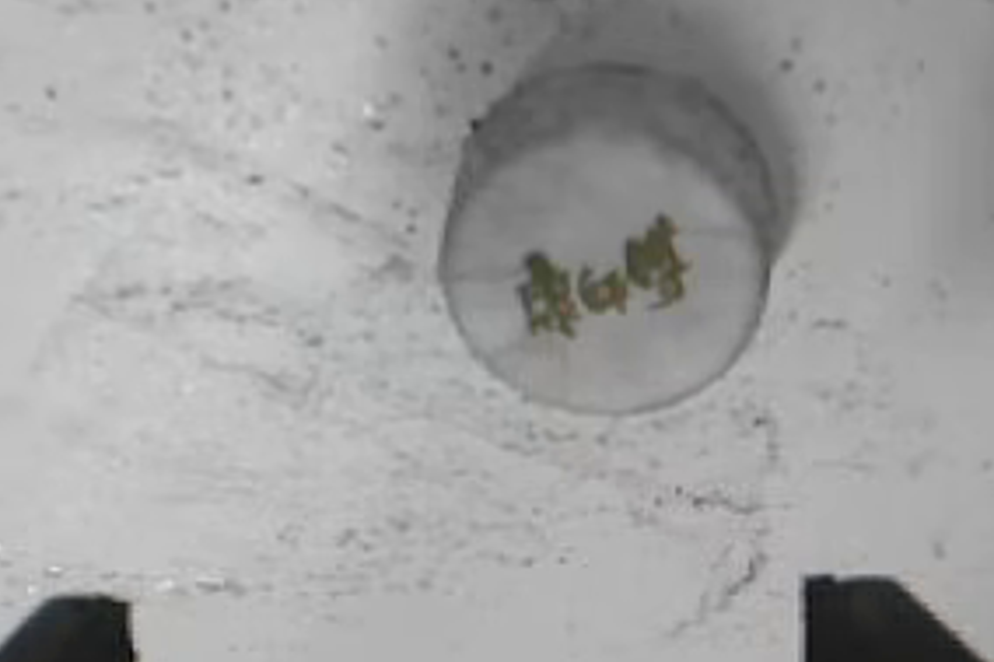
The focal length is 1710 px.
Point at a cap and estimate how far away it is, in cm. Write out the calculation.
Position in the image: (603, 239)
Endpoints: (575, 412), (644, 68)
Span in pixels = sqrt((644 - 575)**2 + (412 - 68)**2) = 351 px
Real span ~ 3.1 cm
Depth = focal length * real span / span in pixels = 1710 * 3.1 / 351 = 15.1 cm
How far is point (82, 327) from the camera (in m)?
0.17
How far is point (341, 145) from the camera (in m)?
0.16
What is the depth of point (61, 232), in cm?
16.8
